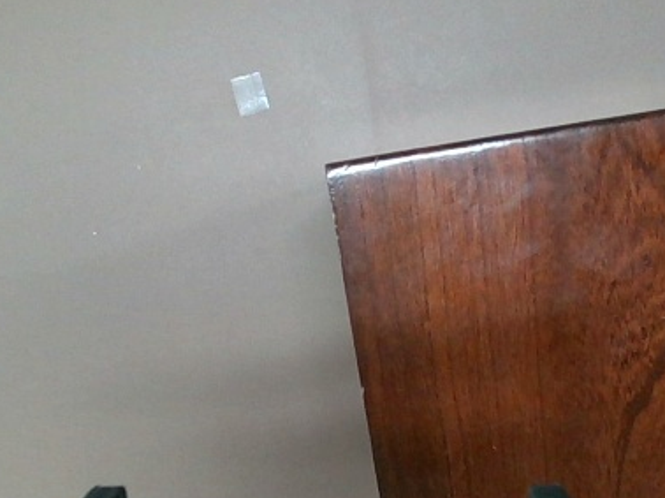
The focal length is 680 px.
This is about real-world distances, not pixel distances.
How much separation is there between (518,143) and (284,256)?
261 millimetres

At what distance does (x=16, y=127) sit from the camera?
55.0 centimetres

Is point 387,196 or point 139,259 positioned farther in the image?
point 139,259

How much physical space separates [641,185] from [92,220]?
41.1 cm

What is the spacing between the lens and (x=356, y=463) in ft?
1.83

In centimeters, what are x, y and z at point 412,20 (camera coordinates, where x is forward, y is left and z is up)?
(53.3, -6.2, 17.7)

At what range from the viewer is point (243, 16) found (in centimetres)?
53.8

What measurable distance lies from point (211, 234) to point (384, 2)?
8.92 inches

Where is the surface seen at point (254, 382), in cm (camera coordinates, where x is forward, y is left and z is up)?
(55.7, 6.4, -11.0)

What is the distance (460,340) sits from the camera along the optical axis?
336 mm

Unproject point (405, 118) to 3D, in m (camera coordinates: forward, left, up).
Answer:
(0.538, -0.058, 0.102)

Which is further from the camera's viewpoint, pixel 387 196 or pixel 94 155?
pixel 94 155

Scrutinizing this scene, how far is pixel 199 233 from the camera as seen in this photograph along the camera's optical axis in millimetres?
551

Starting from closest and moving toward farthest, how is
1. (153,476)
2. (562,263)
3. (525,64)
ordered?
(562,263) < (525,64) < (153,476)

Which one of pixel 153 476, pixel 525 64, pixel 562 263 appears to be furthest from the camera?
pixel 153 476

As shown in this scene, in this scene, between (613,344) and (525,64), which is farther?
(525,64)

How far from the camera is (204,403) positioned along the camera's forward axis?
0.56 metres

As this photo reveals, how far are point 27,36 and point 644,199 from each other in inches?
18.56

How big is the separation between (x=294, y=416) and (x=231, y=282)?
0.12 meters

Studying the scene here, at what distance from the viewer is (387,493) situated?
13.55 inches

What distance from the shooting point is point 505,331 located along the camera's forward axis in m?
0.34

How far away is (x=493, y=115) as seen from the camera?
53.5 centimetres

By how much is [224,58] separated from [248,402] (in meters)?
0.28
